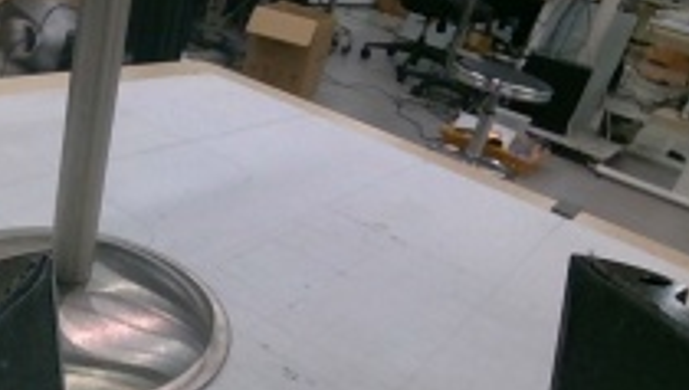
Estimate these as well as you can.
[request] Report the depth value at the point at column 191, row 224. (Unit: mm) Digits only.
[reply] 421
[request] What is the depth value of the point at column 4, row 162 in mm? Digits only.
[reply] 426
[request] How far into the scene is the point at column 54, row 31, counting from the camera in mm? Digits only.
[reply] 2477
[request] Which one's further back, the point at column 355, row 77 or the point at column 264, row 260?
[reply] point at column 355, row 77
[request] Say how much deeper the point at column 316, row 162 sits than the point at column 306, row 270. (Unit: mm) Digits only.
[reply] 181
